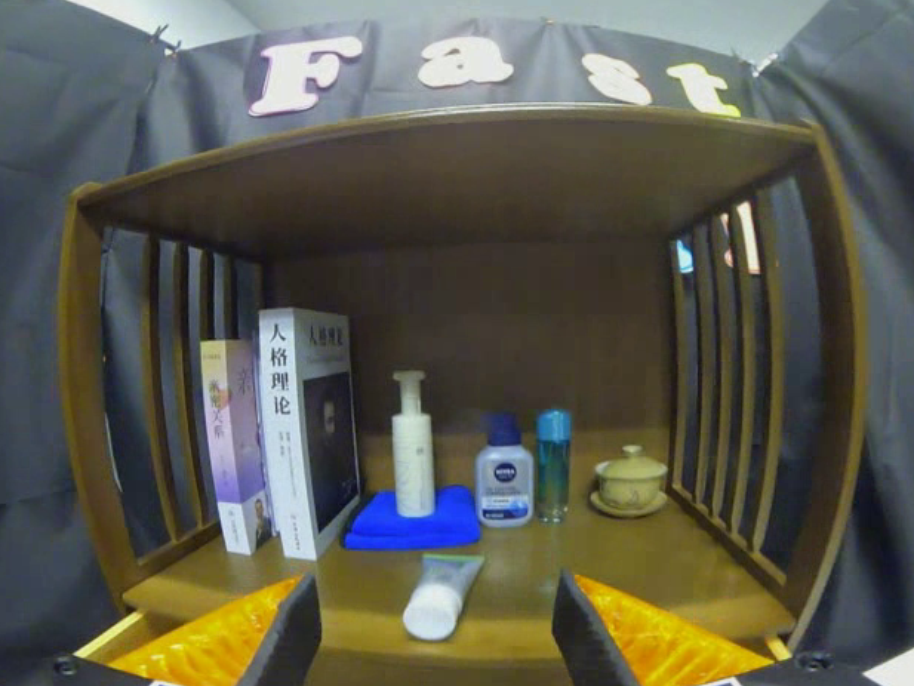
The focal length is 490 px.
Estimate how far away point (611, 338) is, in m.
0.566
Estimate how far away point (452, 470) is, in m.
0.606
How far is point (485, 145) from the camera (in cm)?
29.0
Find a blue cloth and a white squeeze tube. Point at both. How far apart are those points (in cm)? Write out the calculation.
Blue cloth: pixel (382, 531), depth ≈ 45.6 cm
White squeeze tube: pixel (449, 571), depth ≈ 36.4 cm
Difference in the image plane ≈ 6.5 cm
Depth difference = 45.6 − 36.4 = 9.2 cm
Distance = √(difference in the image plane² + depth difference²) = √(6.5² + 9.2²) = 11.3 cm
